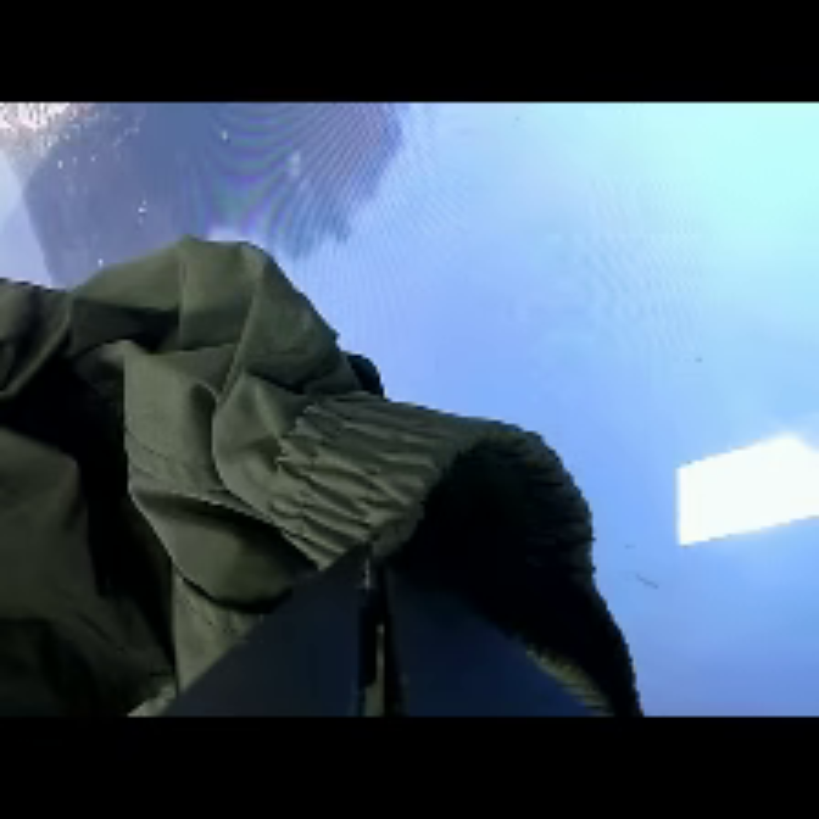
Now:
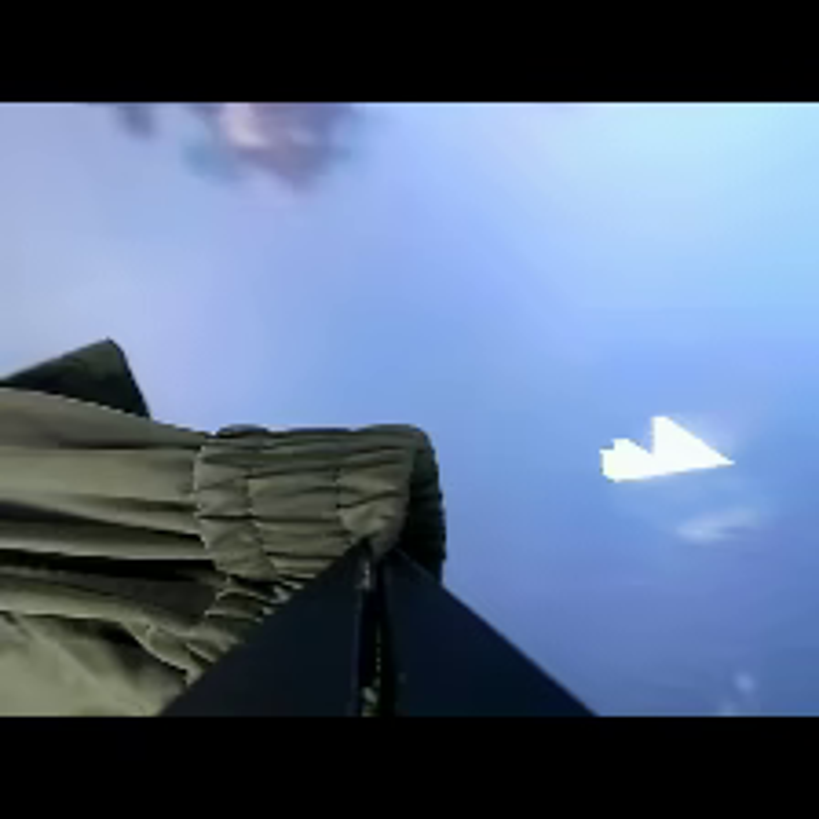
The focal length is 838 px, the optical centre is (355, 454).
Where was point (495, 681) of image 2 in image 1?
on the gripper
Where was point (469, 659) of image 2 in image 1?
on the gripper
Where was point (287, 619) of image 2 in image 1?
on the gripper
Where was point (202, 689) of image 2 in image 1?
on the gripper
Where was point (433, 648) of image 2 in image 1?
on the gripper
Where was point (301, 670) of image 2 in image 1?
on the gripper
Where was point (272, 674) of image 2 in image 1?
on the gripper
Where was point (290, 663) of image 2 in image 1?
on the gripper
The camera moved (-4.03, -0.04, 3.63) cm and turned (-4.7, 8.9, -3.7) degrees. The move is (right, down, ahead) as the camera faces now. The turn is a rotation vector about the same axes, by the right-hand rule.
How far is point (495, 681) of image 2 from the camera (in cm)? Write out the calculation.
In image 1: it moves with the camera, so can't triangulate
Depth by eye ≈ 10.5 cm
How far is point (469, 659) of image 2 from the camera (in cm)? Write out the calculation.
In image 1: it moves with the camera, so can't triangulate
Depth by eye ≈ 11.1 cm
